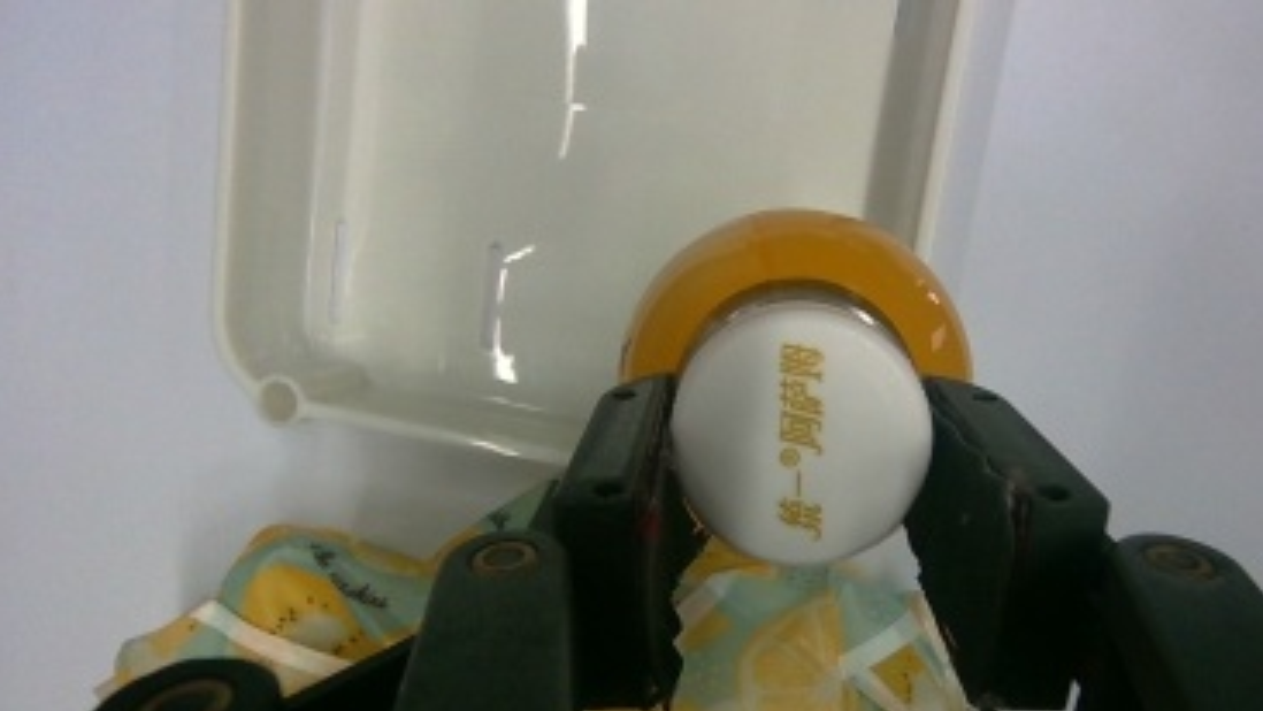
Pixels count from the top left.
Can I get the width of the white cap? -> 3.1 cm.
